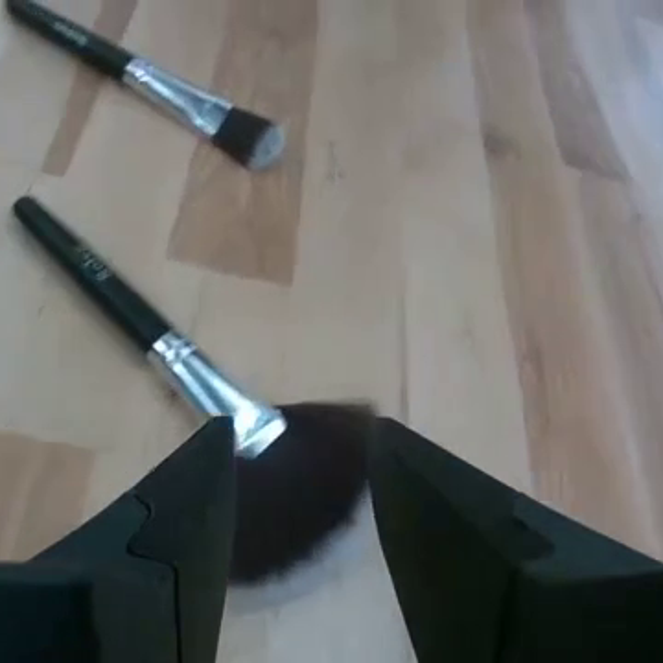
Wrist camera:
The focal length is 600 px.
In the gripper's forward direction, the gap from the tips to the silver ferrule at x=196, y=378 measures 2.5 inches.
Your fingertips get to the slim makeup brush at x=245, y=135 if you move the hand 0.4 inches to the left, 1.8 inches up and 6.0 inches forward.
The remaining forward travel before the fingers are even with the fan-headed makeup brush at x=302, y=441 is 2.5 inches.
Measured against the claw, the silver ferrule at x=196, y=378 lies left.
